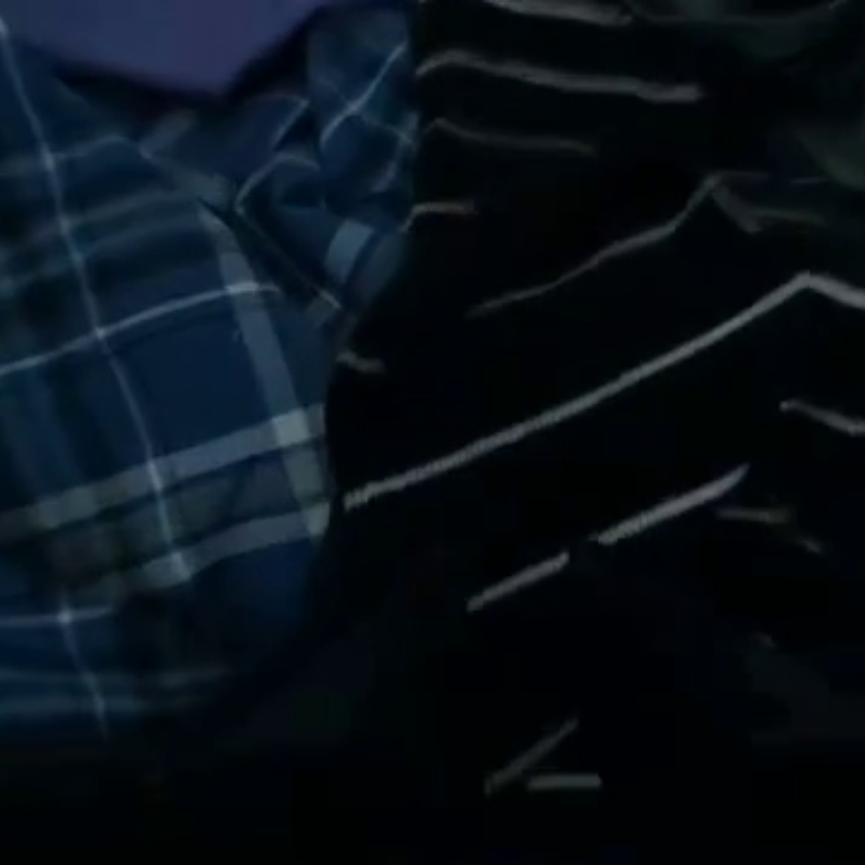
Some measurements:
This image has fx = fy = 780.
The plaid at (x=25, y=289): lateral and vertical shift needed to align the TCP? Answer in a sentence. Answer: In the wrist camera view, aligning the jaws with the plaid at (x=25, y=289) takes a move of 0.087 metres to the left and 0.033 metres up.
right shift needed to reach the small purple garment at (x=181, y=46)? Return a boolean. Answer: False
Exercise: find the lateral displacement from the fingertips to the cloth at (x=654, y=397). Answer in a sentence. Answer: The horizontal offset in the image from the tool tip to the cloth at (x=654, y=397) is 0.026 metres to the right.
Would moving the gripper 0.19 metres in its pointing direction leave it still before the small purple garment at (x=181, y=46)? Return a boolean. Answer: False
With 0.062 metres more along my pointing direction, would I still be short of the cloth at (x=654, y=397)? Return a boolean. Answer: False
Would the plaid at (x=25, y=289) remain out ahead of the end effector after it moves 0.08 metres forward? Return a boolean. Answer: False
